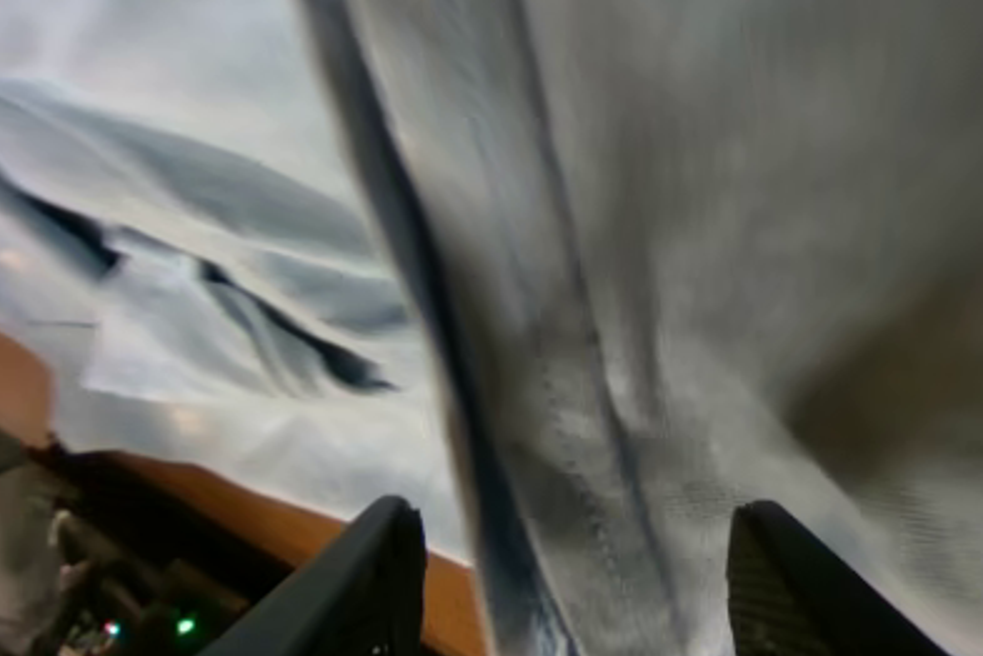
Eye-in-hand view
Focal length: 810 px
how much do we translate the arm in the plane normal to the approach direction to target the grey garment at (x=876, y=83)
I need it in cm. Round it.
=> 3 cm to the right, 5 cm up.
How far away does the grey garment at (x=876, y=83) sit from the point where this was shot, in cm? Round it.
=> 8 cm.
